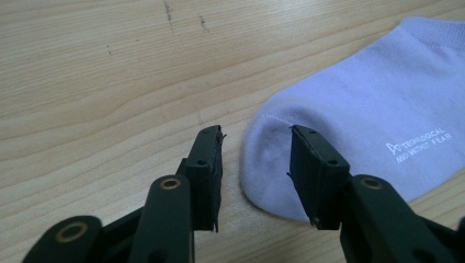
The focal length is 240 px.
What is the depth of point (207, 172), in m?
0.073
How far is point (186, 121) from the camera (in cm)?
13.3
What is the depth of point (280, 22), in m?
0.162
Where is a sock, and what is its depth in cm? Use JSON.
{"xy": [382, 102], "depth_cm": 13.4}
